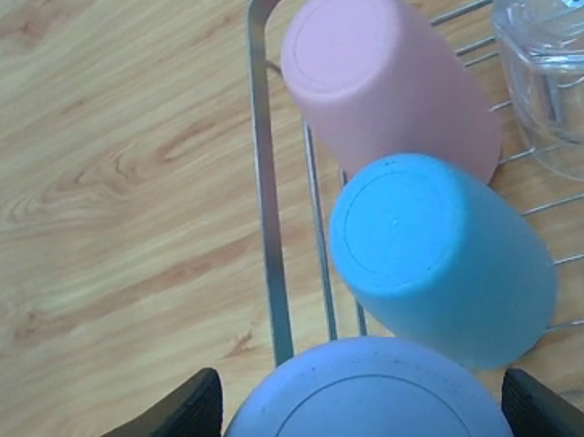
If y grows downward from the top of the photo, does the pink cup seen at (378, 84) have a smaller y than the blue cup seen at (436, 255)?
yes

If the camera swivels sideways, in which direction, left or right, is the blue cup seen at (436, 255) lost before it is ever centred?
left

